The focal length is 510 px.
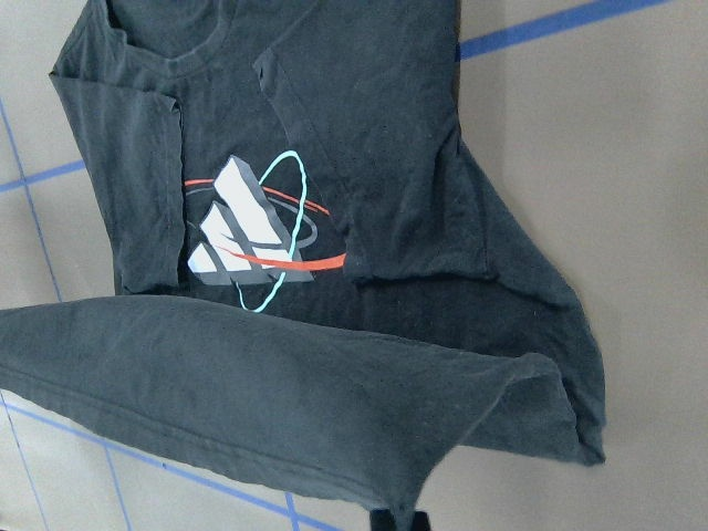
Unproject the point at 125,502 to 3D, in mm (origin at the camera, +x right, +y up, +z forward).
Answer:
(-357, -371, 792)

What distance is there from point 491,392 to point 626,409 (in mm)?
142

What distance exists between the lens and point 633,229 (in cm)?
27.8

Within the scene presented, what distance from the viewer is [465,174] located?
321 millimetres

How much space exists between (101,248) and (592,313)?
55.3cm

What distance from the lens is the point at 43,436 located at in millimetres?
935

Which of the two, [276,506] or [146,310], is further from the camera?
[276,506]

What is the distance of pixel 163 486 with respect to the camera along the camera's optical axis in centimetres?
69.9

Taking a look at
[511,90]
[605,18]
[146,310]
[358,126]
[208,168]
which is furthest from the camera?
[208,168]

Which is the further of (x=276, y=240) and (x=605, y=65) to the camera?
(x=276, y=240)

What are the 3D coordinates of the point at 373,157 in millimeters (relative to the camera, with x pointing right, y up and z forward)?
(12, 74, 357)

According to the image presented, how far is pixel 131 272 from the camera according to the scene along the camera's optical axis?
1.929 feet

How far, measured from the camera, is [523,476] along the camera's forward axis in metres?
0.36

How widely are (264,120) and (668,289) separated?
0.30 metres

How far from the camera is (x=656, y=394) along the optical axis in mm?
293

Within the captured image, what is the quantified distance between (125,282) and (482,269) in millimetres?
441

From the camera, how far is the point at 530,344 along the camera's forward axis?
0.33 meters

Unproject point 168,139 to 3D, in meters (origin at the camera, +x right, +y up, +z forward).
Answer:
(-0.176, 0.117, 0.482)

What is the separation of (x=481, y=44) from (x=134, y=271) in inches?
17.89

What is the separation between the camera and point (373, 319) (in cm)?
39.6

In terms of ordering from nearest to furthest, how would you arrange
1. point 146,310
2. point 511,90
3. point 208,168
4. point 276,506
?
1. point 511,90
2. point 146,310
3. point 208,168
4. point 276,506

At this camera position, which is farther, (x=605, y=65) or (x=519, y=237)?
(x=519, y=237)

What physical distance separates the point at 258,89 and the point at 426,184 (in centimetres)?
16.5
